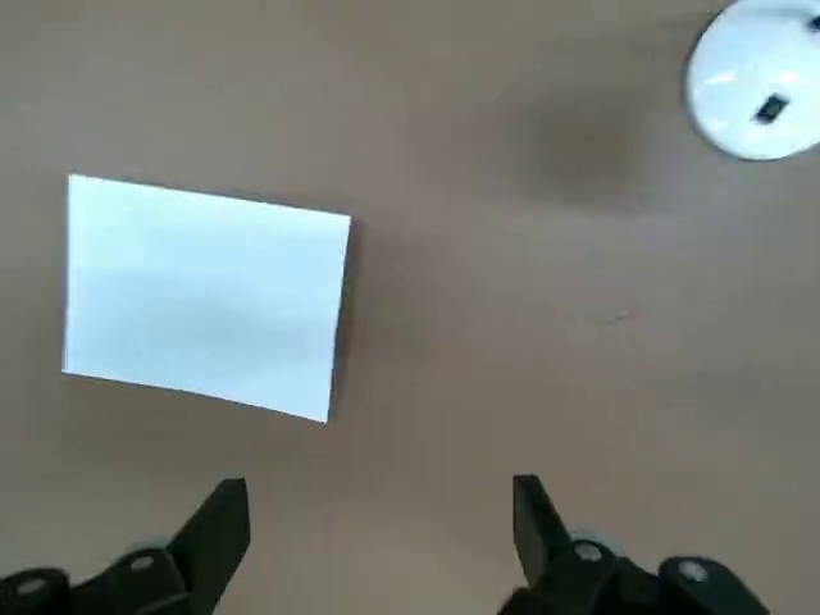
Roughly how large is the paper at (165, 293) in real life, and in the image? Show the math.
Physical span: about 28.4 cm
Opposite edges: (69, 279), (337, 318)
Apparent span = sqrt((337 - 69)^2 + (318 - 279)^2) = 271 px
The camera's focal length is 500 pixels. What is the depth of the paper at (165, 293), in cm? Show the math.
Depth = focal length * physical span / apparent span = 500 * 28.4 / 271 = 52.4 cm
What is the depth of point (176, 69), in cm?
46.3
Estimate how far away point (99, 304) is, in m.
0.510
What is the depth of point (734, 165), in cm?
43.2
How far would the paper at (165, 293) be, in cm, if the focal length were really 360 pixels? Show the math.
Depth = focal length * physical span / apparent span = 360 * 28.4 / 271 = 37.7 cm
